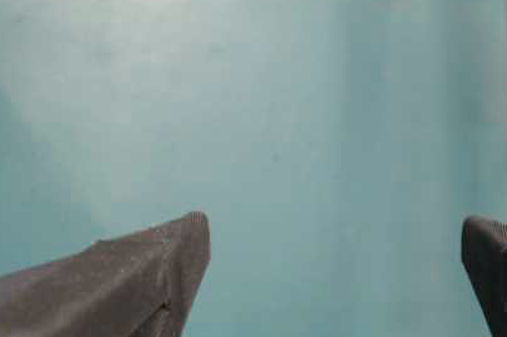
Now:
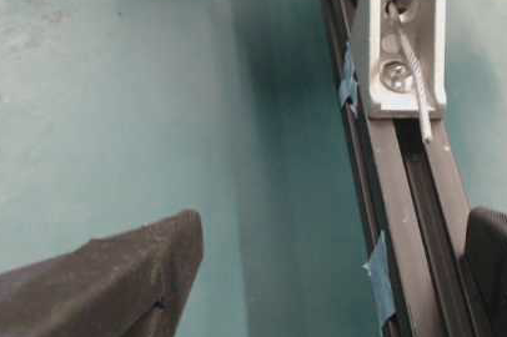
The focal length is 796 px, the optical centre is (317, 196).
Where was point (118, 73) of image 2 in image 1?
[440, 30]
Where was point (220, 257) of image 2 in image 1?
[502, 152]
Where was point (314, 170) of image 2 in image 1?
out of view
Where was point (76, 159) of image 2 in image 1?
[418, 82]
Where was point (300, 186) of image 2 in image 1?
out of view
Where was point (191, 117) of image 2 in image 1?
[485, 65]
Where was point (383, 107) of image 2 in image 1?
out of view
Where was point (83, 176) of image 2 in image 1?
[422, 93]
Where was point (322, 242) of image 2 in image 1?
out of view
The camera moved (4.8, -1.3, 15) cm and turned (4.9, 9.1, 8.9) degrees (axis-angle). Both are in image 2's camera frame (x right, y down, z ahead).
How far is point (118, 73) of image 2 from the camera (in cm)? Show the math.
Same point in image 1: (440, 30)
Lens distortion: small
Without the rotation = (440, 30) rotated by (-4.9, -9.1, -8.9) degrees = (291, 94)
Disparity in x = 291 - 118 = 173 px
Pixels from centre = 291 - 317 = -26 px
Depth = (focal length * move right - pixels from centre * move ahead) / disparity = (796 * 4.8 - (-26) * 15) / 173 = (3820.8 - (-390)) / 173 = 4210.8 / 173 = 24.3 cm
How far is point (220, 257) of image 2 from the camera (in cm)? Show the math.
Same point in image 1: (502, 152)
Lens distortion: small
Without the rotation = (502, 152) rotated by (-4.9, -9.1, -8.9) degrees = (369, 203)
Disparity in x = 369 - 220 = 149 px
Pixels from centre = 369 - 317 = 52 px
Depth = (focal length * move right - pixels from centre * move ahead) / disparity = (796 * 4.8 - 52 * 15) / 149 = (3820.8 - 780) / 149 = 3040.8 / 149 = 20.4 cm
